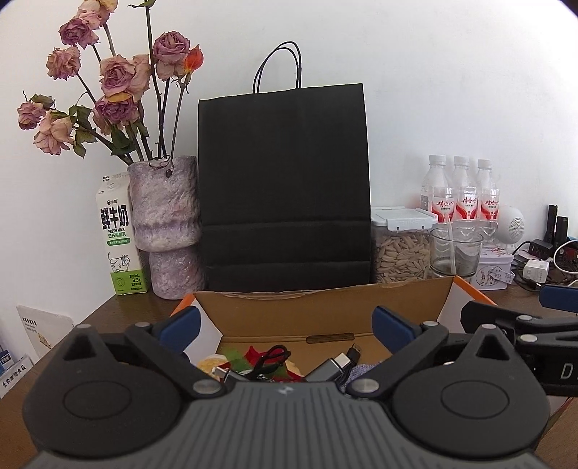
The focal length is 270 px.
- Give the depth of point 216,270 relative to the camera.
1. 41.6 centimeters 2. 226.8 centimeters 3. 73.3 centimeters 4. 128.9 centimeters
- 1
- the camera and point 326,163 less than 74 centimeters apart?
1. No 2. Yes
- 2
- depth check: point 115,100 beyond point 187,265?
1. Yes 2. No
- 2
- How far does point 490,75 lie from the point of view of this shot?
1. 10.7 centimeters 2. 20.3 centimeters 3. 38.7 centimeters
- 3
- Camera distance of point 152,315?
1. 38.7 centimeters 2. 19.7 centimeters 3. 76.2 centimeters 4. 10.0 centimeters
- 1
